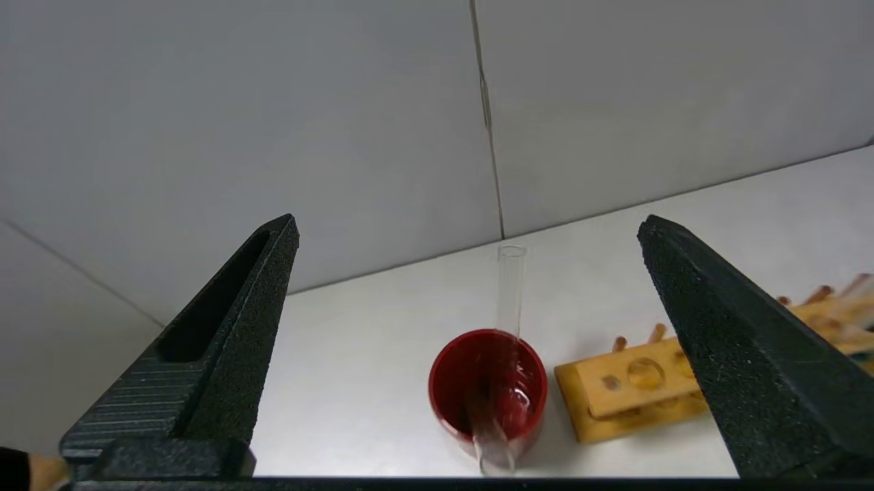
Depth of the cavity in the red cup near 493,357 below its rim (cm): 8.0
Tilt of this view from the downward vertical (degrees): 39
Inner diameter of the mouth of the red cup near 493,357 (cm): 7.3
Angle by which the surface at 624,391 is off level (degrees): 5
